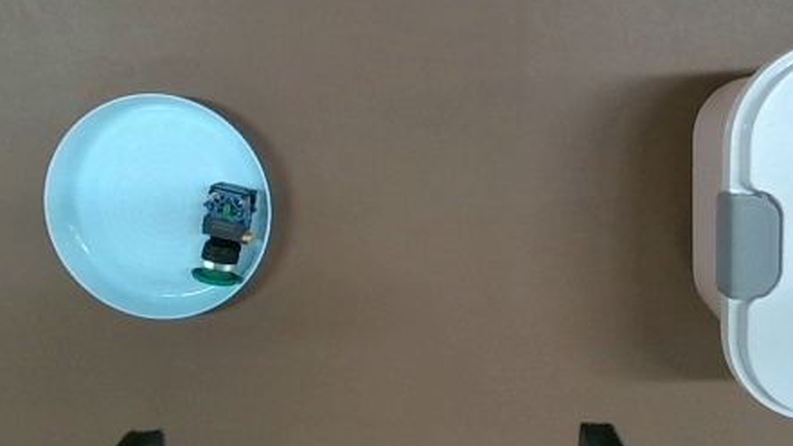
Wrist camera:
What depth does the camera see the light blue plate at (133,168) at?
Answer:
574 mm
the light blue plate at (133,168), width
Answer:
186 mm
